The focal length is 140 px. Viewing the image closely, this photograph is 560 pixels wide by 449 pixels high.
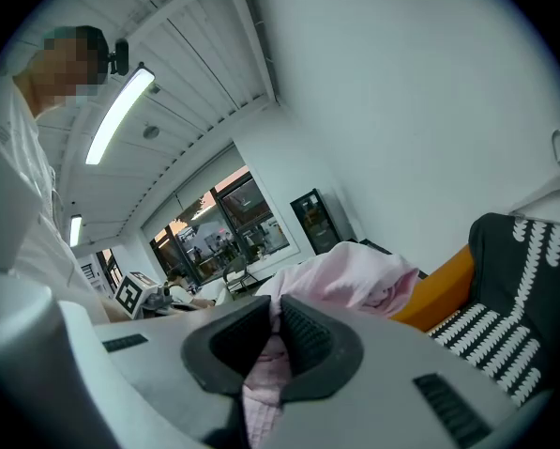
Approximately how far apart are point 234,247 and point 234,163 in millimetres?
1480

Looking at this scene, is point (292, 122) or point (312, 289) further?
point (292, 122)

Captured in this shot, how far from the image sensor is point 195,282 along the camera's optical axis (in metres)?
2.729

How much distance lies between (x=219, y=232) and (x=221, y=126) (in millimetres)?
1841

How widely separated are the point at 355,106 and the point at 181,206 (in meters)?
3.016

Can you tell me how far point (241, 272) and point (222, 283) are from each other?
14.15 inches

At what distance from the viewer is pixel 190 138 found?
183.2 cm

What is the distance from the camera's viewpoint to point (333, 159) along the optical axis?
1489mm

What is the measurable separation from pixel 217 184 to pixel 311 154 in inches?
64.97

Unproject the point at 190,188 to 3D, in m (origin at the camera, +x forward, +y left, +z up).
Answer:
(2.367, 1.674, 0.673)

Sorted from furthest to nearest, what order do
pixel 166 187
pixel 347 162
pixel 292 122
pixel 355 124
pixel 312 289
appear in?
pixel 166 187 > pixel 292 122 > pixel 347 162 > pixel 355 124 > pixel 312 289

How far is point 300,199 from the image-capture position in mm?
1639

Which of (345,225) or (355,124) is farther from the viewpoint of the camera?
(345,225)

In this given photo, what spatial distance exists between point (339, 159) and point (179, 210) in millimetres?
2861

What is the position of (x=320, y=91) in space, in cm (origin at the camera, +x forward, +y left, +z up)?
(86.0, -32.4, 106.0)

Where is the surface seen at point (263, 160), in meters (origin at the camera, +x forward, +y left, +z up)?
(1.988, 0.251, 0.955)

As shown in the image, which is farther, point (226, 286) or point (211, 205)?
point (211, 205)

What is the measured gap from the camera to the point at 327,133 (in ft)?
4.074

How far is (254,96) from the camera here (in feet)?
5.689

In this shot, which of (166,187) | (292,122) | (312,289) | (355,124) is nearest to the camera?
(312,289)

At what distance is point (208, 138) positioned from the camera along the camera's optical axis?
1.970 metres

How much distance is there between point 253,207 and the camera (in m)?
2.368

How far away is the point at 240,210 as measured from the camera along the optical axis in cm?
241.6
